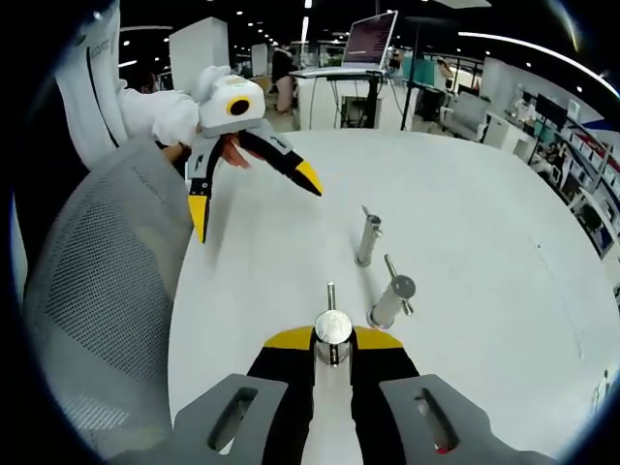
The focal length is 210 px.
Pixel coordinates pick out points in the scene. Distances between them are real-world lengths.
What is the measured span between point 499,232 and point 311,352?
35.3 centimetres

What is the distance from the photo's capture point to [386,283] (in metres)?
0.202

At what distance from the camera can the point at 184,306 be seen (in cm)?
17.8

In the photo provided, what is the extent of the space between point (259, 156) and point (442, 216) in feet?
0.922

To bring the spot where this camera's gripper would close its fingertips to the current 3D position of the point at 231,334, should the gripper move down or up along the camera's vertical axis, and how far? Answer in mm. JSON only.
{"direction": "down", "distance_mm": 28}

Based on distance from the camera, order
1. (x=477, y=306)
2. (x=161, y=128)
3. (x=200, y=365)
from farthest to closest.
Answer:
(x=161, y=128)
(x=477, y=306)
(x=200, y=365)

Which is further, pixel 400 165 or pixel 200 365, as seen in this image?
pixel 400 165

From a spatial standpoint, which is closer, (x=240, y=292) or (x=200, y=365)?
(x=200, y=365)

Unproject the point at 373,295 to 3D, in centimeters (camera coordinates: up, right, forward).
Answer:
(-5.7, 5.1, 19.3)

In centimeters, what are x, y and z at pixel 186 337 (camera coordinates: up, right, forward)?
(-9.9, -13.5, 15.6)

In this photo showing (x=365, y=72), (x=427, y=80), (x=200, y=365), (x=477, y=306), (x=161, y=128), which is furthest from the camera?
(x=427, y=80)

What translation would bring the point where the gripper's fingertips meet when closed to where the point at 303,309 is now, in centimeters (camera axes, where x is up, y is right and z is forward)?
(-0.5, -2.1, 5.9)

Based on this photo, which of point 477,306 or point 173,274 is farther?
point 173,274

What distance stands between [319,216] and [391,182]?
0.496ft

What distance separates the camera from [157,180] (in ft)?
0.727

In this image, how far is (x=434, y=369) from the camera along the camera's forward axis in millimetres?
138

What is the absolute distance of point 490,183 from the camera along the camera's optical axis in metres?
0.359

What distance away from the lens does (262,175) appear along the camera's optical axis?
344 millimetres

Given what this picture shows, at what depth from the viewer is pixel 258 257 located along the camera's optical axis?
0.225 m

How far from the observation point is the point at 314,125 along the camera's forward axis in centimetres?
185.8

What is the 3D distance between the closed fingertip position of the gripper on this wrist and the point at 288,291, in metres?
0.081

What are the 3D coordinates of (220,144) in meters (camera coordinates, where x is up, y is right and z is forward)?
(0.115, -0.125, 0.215)

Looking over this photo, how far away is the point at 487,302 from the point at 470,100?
116.45 inches

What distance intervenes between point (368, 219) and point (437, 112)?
3.707m

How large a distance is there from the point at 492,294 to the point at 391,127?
205.9 centimetres

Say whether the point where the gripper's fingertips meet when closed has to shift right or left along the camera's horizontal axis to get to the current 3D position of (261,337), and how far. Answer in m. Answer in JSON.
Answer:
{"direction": "left", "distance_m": 0.058}

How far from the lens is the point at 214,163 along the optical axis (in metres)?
0.213
